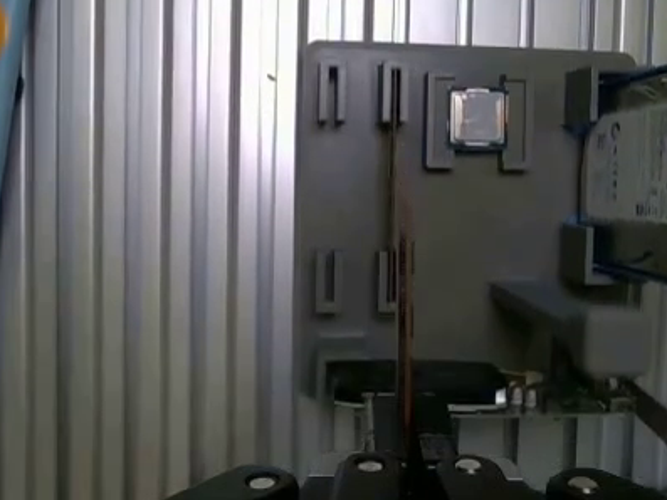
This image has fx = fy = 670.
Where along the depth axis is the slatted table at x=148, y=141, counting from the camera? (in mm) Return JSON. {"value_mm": 392}
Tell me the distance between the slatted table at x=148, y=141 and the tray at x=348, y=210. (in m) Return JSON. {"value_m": 0.125}
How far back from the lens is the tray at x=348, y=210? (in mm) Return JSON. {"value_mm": 399}
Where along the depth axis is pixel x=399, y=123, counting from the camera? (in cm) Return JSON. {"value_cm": 38.5}
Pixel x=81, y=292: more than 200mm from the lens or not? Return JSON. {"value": true}
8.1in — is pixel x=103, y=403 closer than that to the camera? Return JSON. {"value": false}
